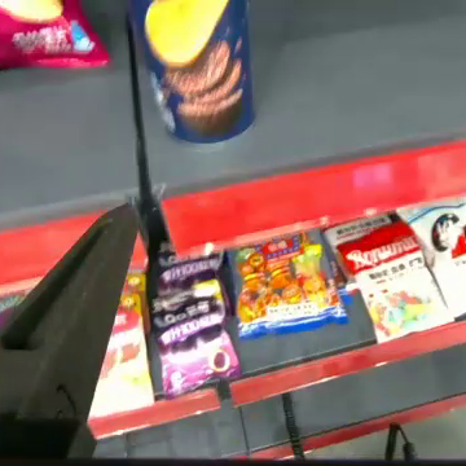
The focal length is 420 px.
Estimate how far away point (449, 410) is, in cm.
111.4
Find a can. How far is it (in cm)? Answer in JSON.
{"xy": [190, 31], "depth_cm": 21.5}
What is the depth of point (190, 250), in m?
0.274
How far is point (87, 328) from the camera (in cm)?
9.0
